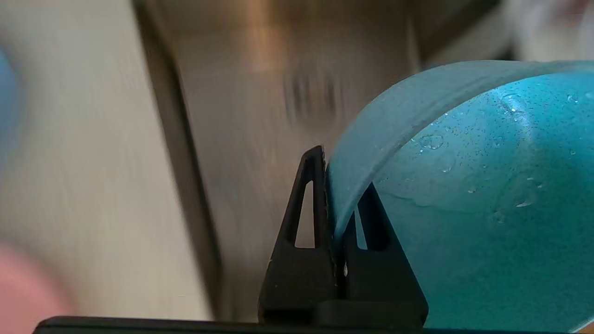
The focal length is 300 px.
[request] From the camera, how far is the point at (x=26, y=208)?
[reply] 27.2 centimetres
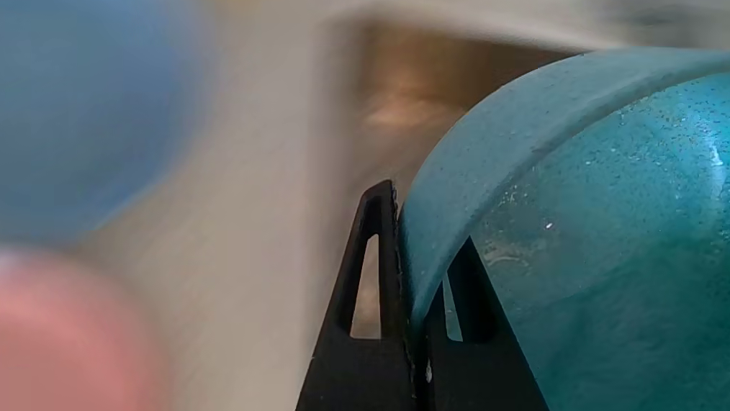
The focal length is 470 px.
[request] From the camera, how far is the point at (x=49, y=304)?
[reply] 31.0 centimetres
